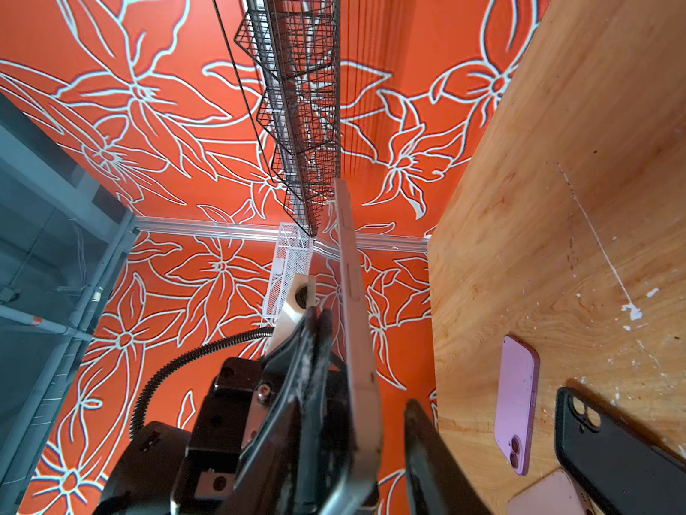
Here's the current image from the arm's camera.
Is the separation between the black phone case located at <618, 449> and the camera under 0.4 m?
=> yes
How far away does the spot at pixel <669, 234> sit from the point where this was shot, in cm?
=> approx. 20.0 cm
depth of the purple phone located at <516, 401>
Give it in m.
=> approx. 0.365 m
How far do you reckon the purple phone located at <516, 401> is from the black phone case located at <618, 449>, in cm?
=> approx. 13.9 cm
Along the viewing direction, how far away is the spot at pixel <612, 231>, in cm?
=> approx. 24.6 cm
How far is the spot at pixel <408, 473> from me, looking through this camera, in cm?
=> approx. 8.7 cm
